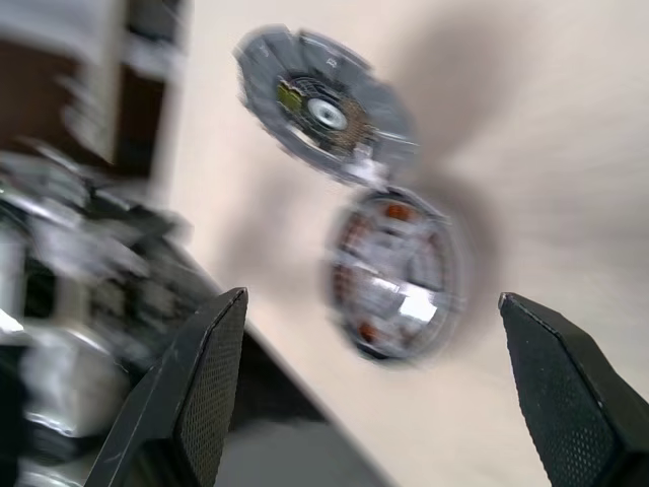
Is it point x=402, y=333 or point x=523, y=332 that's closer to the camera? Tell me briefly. Point x=523, y=332, by the look of it.
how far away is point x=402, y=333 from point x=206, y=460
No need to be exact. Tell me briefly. approx 12 cm
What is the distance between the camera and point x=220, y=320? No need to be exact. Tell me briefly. About 8 cm.
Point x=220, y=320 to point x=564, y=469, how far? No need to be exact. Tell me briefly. Somewhere around 7 cm.
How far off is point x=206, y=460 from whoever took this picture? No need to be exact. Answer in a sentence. I'd estimate 7 cm.
